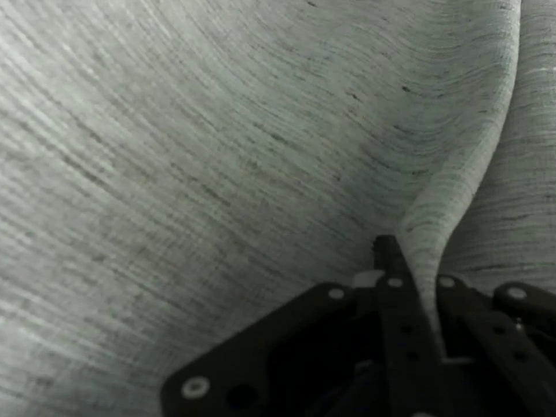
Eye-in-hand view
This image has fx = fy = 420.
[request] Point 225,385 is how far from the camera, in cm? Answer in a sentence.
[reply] From the lens, point 225,385 is about 9 cm away.
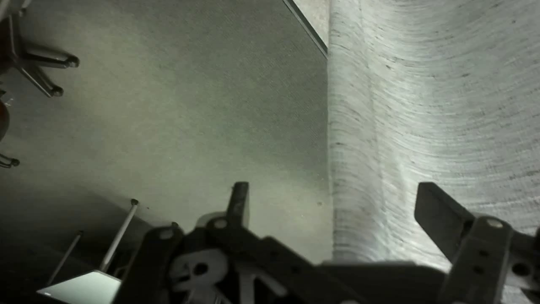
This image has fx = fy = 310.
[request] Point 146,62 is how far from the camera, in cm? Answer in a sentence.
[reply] From the lens, point 146,62 is about 181 cm away.
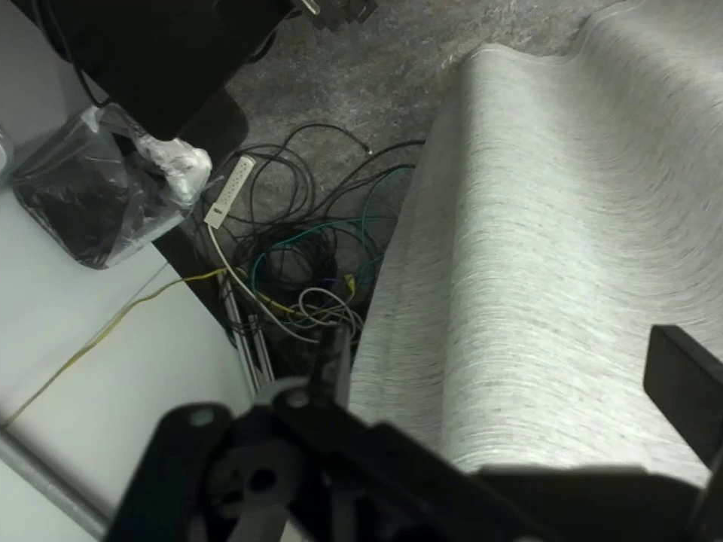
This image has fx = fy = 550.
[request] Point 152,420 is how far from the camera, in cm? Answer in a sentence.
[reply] From the lens, point 152,420 is about 165 cm away.
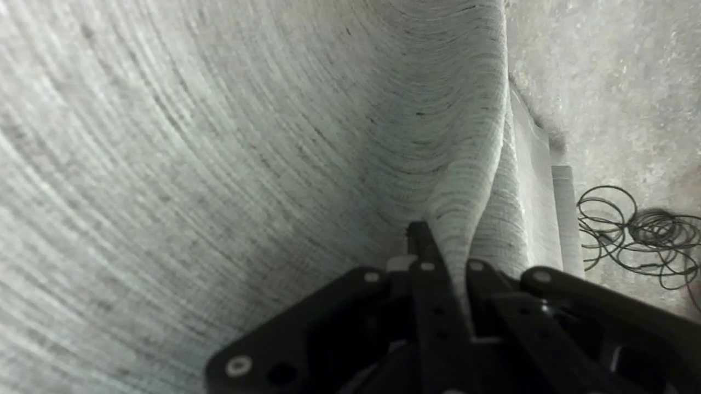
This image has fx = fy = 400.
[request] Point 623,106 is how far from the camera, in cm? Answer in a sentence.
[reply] From the lens, point 623,106 is about 136 cm away.
